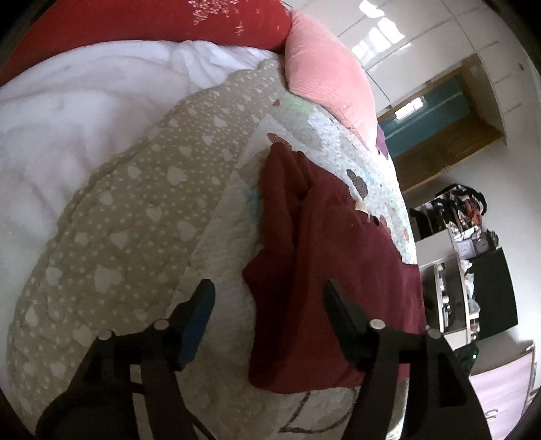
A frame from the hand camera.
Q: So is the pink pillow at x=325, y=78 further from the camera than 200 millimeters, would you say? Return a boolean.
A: true
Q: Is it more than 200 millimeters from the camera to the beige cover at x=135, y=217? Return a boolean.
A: false
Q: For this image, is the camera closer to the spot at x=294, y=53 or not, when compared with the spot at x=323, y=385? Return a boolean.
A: false
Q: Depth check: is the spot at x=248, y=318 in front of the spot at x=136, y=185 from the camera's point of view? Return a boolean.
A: false
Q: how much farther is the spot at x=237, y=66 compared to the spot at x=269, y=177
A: ~79 millimeters
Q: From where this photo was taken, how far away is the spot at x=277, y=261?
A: ~163 millimeters
